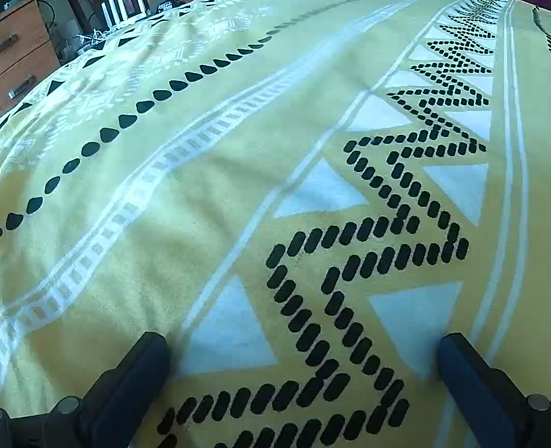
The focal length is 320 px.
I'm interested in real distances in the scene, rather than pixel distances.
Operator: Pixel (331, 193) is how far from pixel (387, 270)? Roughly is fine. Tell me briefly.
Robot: Roughly 4 cm in a straight line.
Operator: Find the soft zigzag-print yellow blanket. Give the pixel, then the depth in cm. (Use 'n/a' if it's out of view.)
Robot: (214, 191), 14 cm
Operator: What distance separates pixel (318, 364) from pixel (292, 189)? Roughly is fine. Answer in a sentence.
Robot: They're about 7 cm apart.
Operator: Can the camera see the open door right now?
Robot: No
